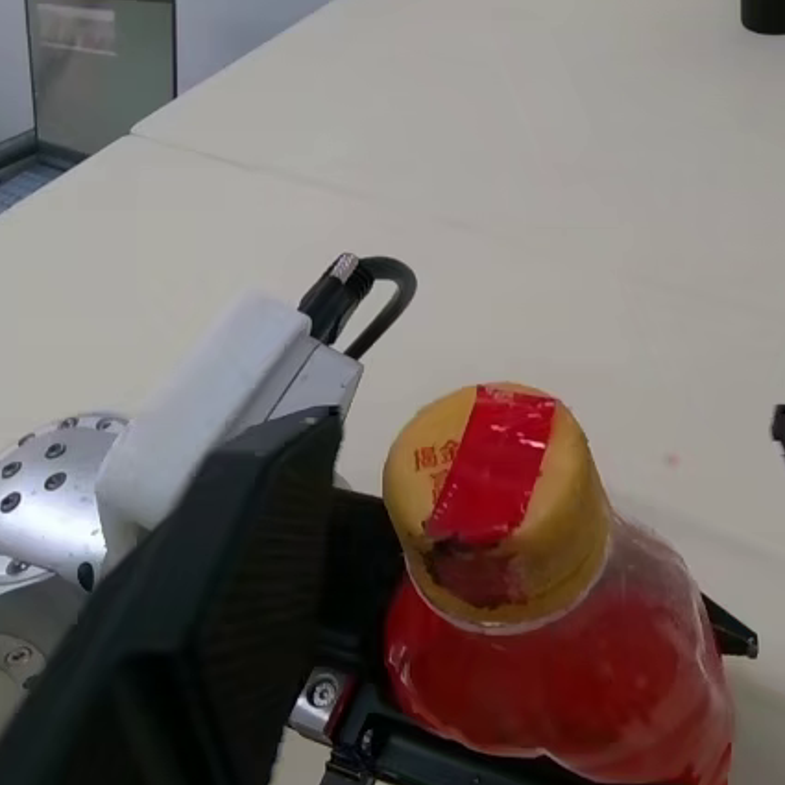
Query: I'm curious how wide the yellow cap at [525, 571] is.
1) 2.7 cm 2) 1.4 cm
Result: 1)
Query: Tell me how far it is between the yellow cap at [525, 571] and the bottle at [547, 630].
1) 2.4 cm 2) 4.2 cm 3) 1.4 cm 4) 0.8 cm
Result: 1)
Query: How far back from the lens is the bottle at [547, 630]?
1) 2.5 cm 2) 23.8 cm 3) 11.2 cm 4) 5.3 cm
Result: 3)
